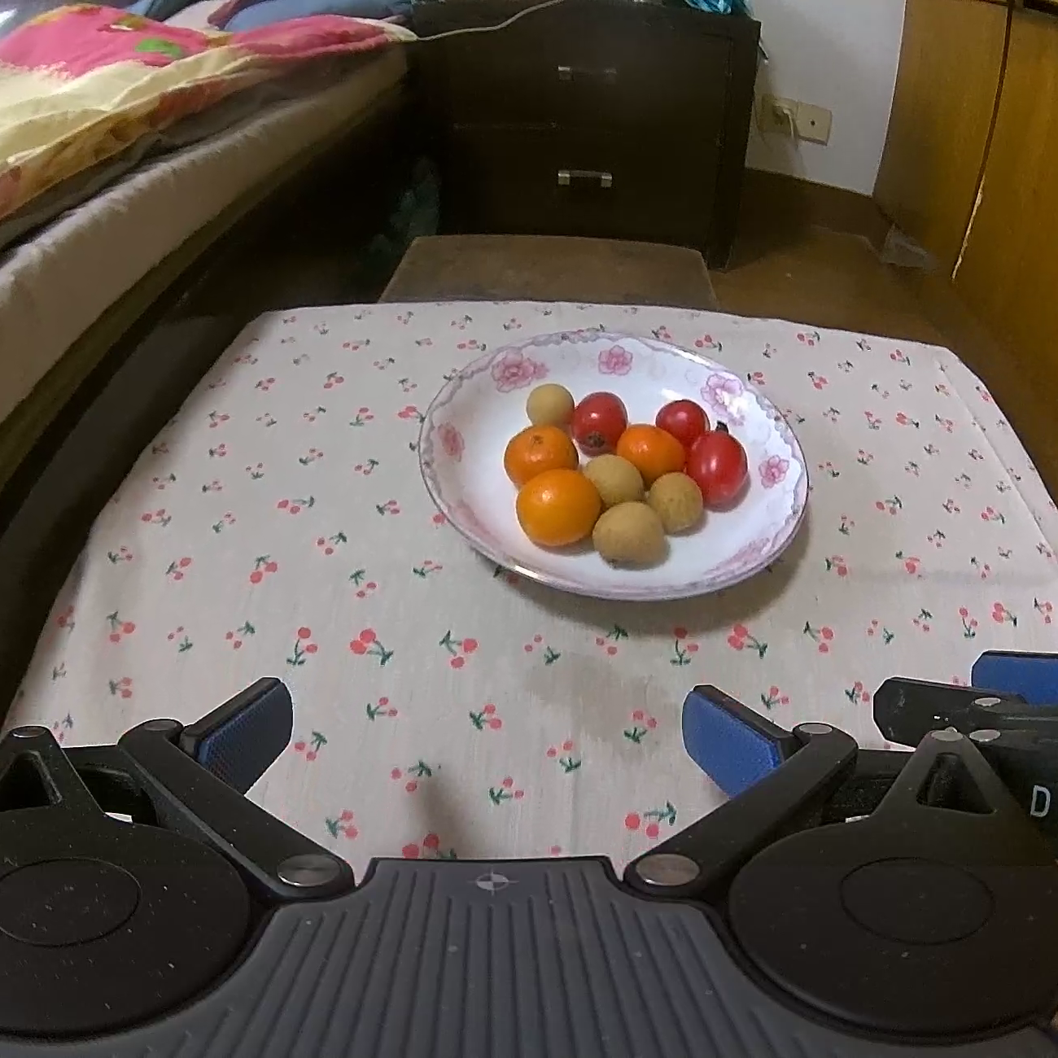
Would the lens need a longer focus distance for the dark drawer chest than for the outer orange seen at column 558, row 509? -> Yes.
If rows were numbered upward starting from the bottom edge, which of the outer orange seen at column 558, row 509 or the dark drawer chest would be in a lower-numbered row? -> The outer orange.
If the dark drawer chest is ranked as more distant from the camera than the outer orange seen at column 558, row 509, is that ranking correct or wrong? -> Correct.
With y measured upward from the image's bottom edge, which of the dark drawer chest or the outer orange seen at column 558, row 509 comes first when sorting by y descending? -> The dark drawer chest.
